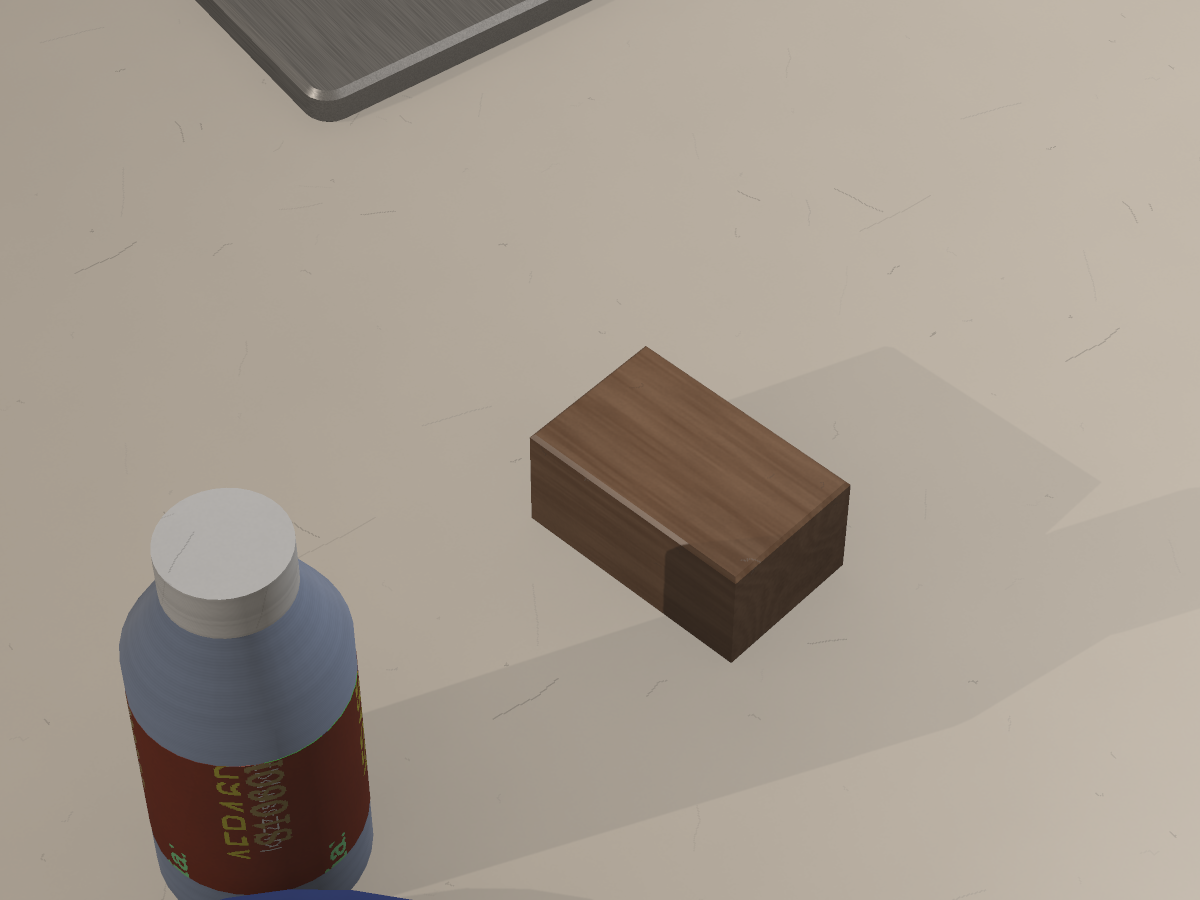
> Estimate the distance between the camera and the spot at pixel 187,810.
Approximately 67.2 cm
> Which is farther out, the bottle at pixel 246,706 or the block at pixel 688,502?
The block
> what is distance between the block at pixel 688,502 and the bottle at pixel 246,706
Approximately 14.4 cm
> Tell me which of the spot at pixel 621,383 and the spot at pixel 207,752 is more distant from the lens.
The spot at pixel 621,383
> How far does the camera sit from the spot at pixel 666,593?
Approximately 75.5 cm
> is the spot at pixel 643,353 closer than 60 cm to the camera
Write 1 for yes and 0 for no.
0
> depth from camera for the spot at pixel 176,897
Approximately 70.9 cm
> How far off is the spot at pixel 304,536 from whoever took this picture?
Approximately 78.0 cm
